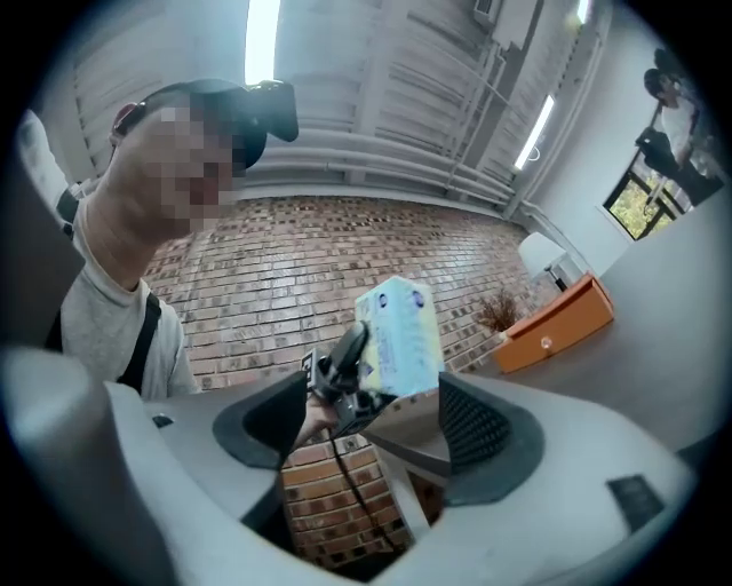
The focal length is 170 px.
**Question:** Could you estimate how far point (467, 142) is from the camera? A rough figure will do. Say it as you would aloud.
**Answer:** five feet

**Question:** Taking depth into account, what's the distance between point (488, 317) and the tissue pack near (398, 333)? A rough figure will do. Say it as you would aloud.
**Answer:** two feet

**Question:** Say how far point (272, 173) is from point (467, 142). A rough figure will do. Say it as you would aloud.
**Answer:** eight feet

**Question:** I need to know if the tissue pack near (398, 333) is closer than 0.45 feet to the camera.
**Answer:** no

